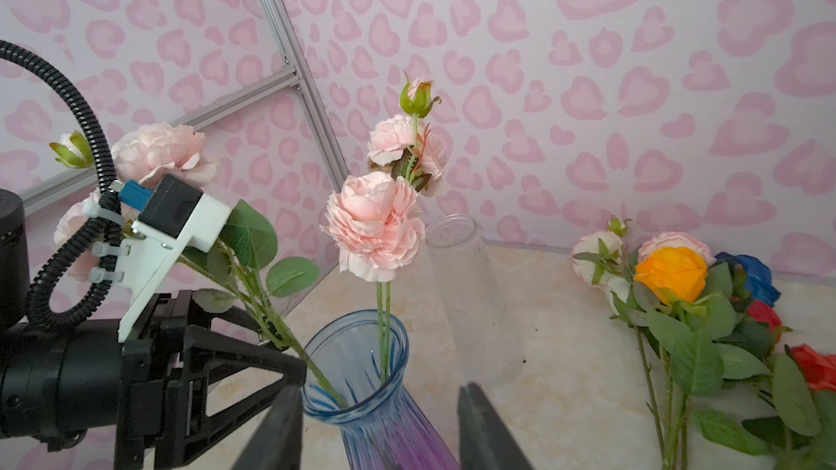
What is the forward (approach-axis) distance from the jaw tips to the pale pink flower located at (374,225) in millimeters? Number only.
161
Tell the distance of the fingers tips to the vase located at (401,460). Use millimeters. Number only.
278
Within 23 mm, is the end effector aimed at the pale pink flower located at (374,225)?
no
